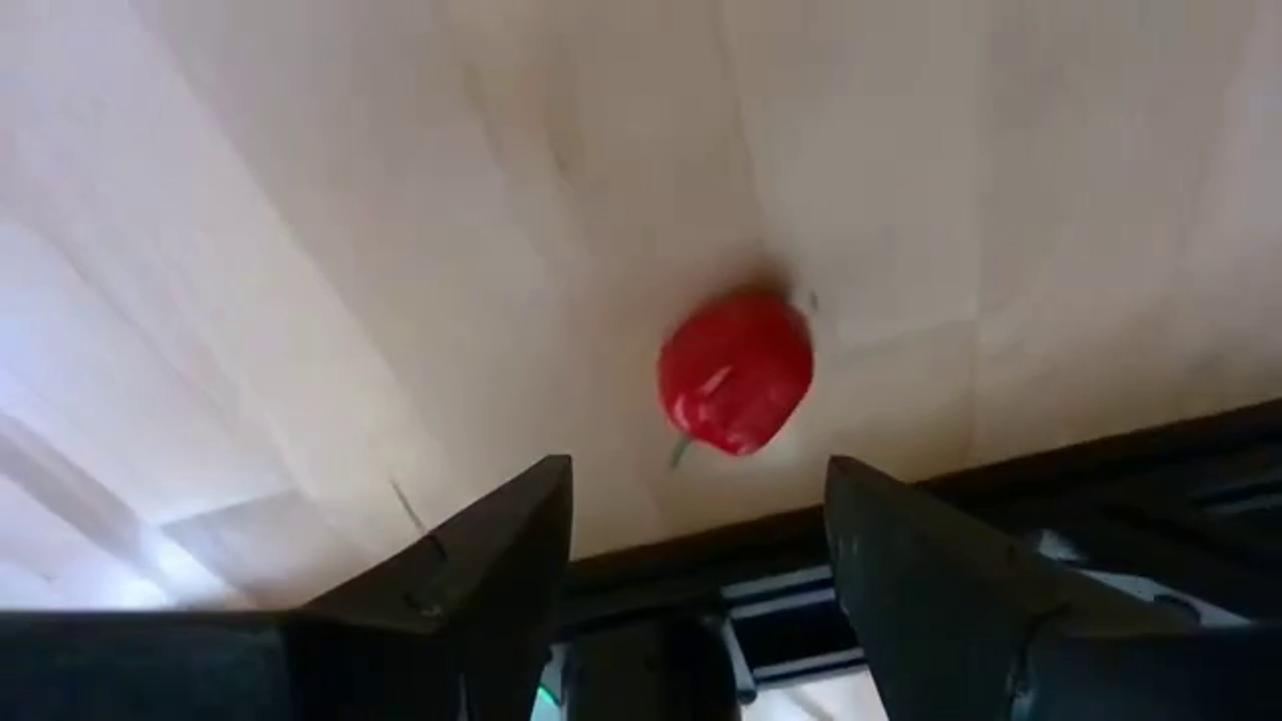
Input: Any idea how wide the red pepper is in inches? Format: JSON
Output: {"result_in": 1.4}
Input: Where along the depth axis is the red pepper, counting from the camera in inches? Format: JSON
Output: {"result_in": 5.4}
